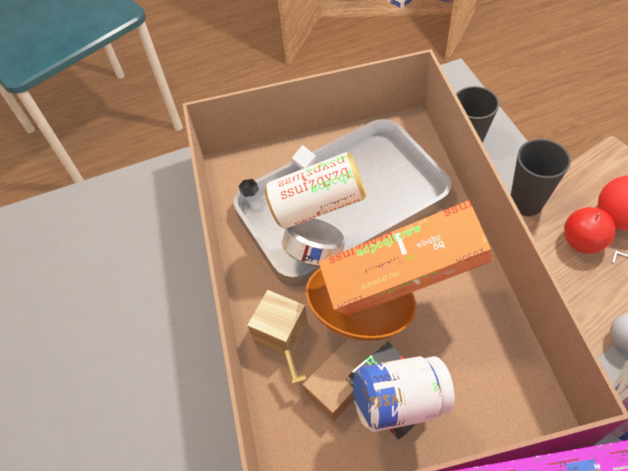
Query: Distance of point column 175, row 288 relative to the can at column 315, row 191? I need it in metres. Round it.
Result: 0.27 m.
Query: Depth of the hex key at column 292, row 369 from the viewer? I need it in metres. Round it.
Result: 0.73 m.
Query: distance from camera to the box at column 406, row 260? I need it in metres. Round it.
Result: 0.69 m.
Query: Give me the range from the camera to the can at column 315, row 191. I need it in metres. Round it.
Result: 0.75 m.
